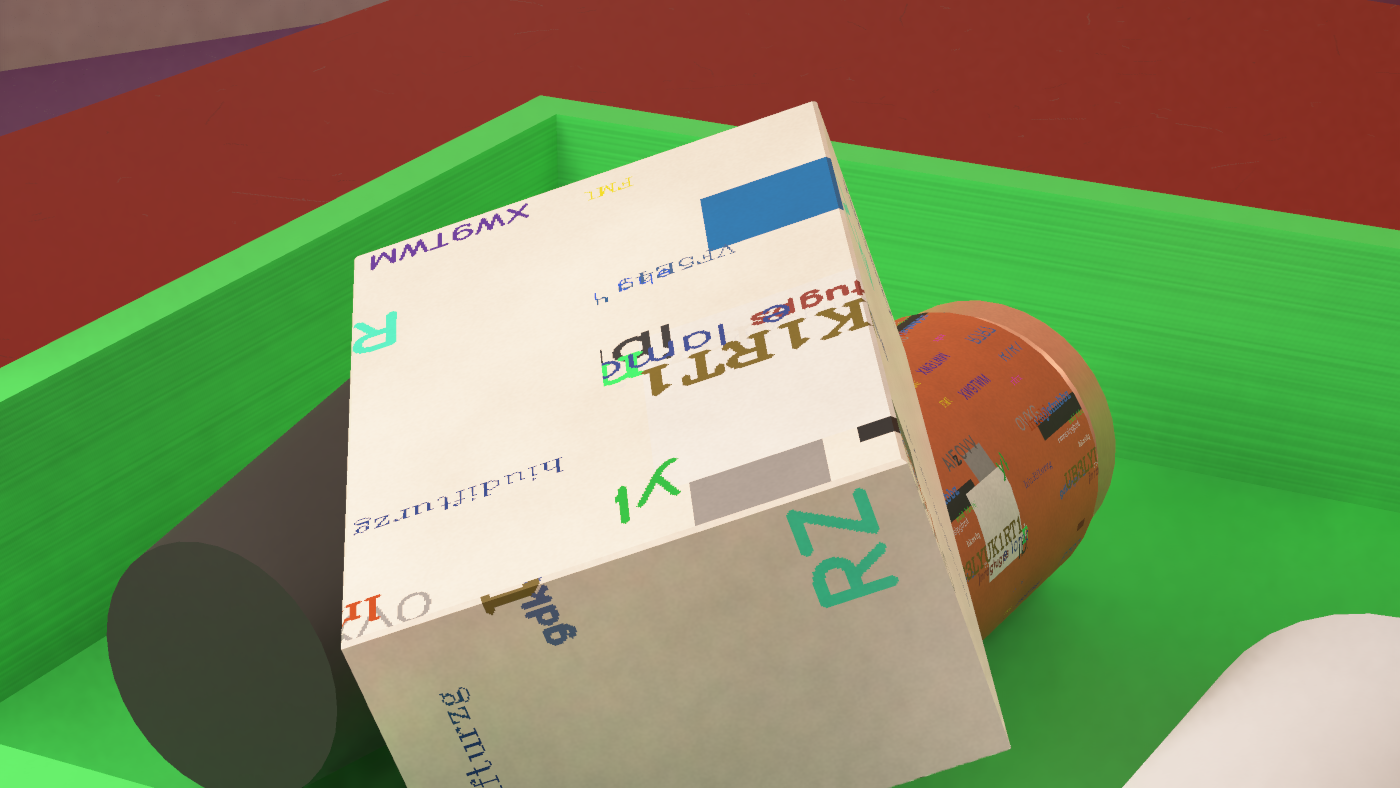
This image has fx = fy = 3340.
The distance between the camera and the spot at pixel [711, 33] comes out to 130 centimeters.
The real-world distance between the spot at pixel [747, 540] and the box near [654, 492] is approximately 2 centimeters.
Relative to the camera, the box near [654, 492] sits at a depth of 57 centimeters.
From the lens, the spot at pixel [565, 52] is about 128 centimeters away.
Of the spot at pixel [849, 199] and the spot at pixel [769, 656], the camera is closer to the spot at pixel [769, 656].
